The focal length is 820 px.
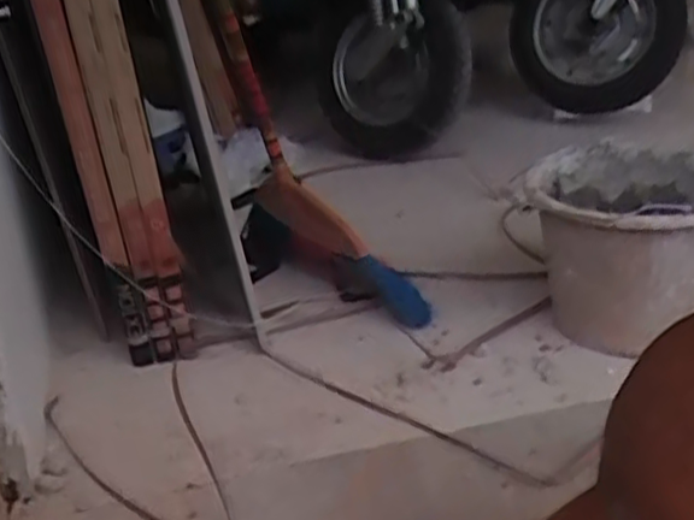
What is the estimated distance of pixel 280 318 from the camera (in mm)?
1072

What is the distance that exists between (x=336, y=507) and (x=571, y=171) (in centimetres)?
55.9

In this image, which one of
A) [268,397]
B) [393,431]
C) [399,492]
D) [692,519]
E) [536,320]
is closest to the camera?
[692,519]

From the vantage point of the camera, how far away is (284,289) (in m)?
1.19

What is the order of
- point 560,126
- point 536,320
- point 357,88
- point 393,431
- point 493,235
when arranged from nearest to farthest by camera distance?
point 393,431, point 536,320, point 493,235, point 357,88, point 560,126

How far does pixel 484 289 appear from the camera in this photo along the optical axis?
44.50 inches

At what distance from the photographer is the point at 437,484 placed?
2.608ft

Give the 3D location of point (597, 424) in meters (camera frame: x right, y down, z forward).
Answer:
(0.265, 0.174, 0.858)

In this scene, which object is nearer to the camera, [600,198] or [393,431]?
[393,431]

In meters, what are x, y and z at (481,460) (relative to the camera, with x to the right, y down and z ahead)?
(0.136, 0.202, 0.820)

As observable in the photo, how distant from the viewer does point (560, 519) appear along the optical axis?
514 millimetres

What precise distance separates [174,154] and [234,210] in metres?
0.28

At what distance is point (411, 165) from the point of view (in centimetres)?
169.1

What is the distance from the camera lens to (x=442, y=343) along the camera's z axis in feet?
3.41

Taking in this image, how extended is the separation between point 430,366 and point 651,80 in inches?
49.14

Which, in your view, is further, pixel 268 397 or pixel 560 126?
pixel 560 126

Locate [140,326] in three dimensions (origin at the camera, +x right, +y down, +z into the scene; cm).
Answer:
(-24.5, 7.9, 98.0)

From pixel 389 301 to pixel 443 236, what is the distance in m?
0.45

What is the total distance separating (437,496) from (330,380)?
258 millimetres

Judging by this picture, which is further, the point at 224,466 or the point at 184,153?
the point at 184,153

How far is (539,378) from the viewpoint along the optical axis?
94.8cm

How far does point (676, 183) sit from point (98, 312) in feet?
2.55

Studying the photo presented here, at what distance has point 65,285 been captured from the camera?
95.8 cm
